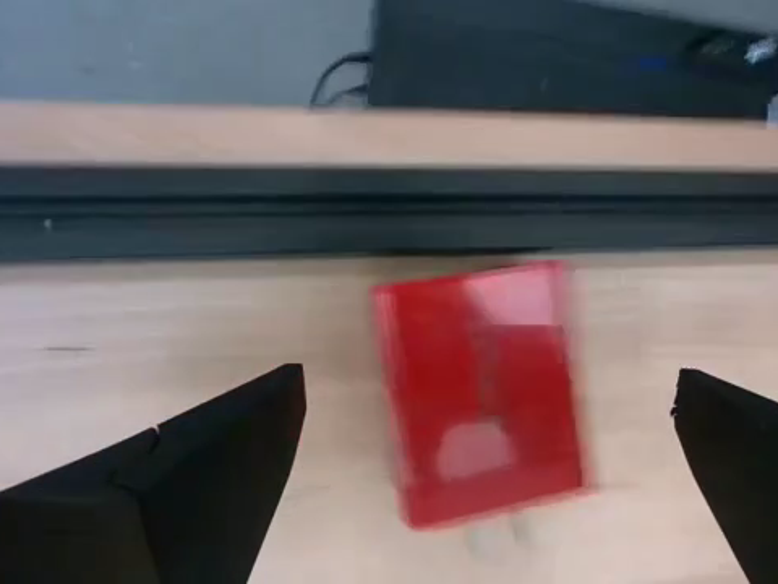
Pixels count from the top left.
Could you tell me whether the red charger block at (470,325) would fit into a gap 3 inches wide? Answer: Yep.
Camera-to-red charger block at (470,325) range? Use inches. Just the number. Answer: 4.7
